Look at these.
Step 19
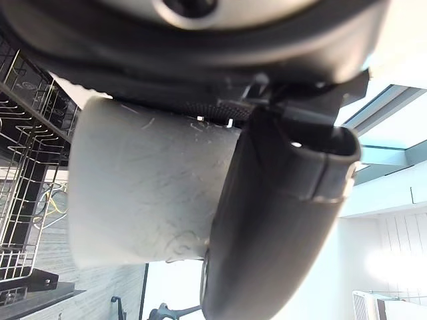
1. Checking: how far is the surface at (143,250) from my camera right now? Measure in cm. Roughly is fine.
8 cm
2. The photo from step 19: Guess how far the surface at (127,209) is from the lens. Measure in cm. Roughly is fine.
8 cm
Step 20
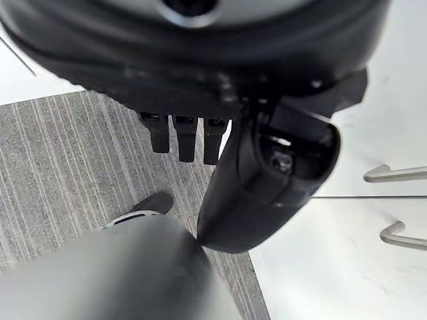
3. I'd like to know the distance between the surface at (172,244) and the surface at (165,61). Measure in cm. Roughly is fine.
6 cm
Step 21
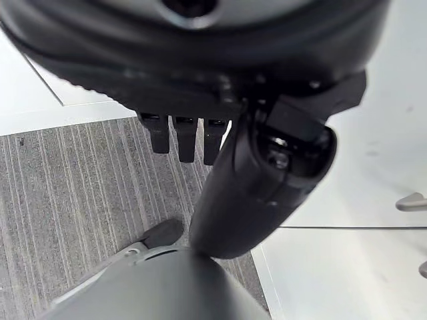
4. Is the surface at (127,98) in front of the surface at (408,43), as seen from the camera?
Yes
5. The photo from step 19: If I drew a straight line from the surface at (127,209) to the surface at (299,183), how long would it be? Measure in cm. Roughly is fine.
6 cm
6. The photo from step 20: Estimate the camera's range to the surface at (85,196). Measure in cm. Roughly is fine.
54 cm
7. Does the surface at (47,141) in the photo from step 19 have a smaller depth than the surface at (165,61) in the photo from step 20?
No
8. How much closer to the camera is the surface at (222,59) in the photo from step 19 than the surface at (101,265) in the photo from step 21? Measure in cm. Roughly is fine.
47 cm
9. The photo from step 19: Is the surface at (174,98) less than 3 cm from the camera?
No
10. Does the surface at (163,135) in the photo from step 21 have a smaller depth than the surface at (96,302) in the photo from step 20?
No
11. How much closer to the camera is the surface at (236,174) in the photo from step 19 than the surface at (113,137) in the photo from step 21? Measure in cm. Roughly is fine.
52 cm
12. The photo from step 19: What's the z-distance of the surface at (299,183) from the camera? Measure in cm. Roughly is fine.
5 cm
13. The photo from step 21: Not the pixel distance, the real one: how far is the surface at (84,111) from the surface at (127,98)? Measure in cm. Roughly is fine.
62 cm
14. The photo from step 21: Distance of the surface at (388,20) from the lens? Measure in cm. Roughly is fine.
16 cm
